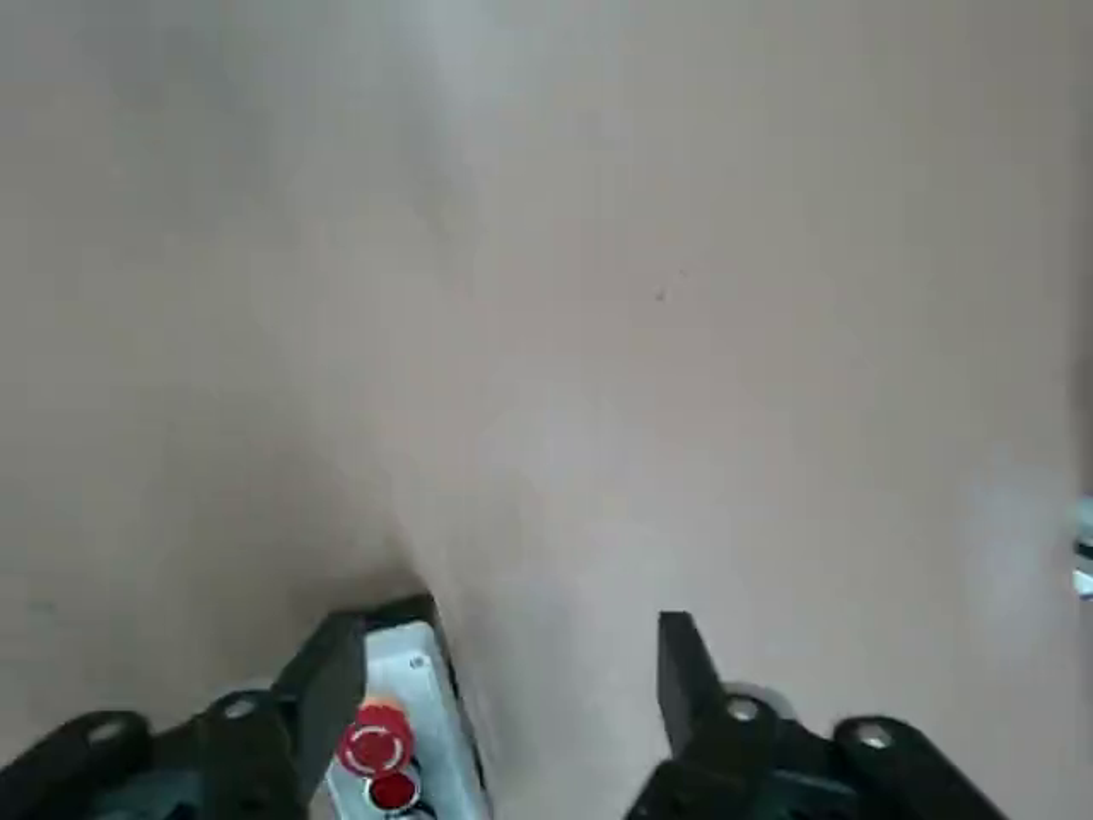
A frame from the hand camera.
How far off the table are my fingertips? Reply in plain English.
The fingertips are 23.8 cm off the table.
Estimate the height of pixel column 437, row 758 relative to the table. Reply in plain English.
Pixel column 437, row 758 is 6.8 cm above the table.
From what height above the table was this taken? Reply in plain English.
The camera is 37.9 cm above the table.
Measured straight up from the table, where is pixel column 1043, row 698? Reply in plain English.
Measured up from the table, pixel column 1043, row 698 is at 0.0 cm.
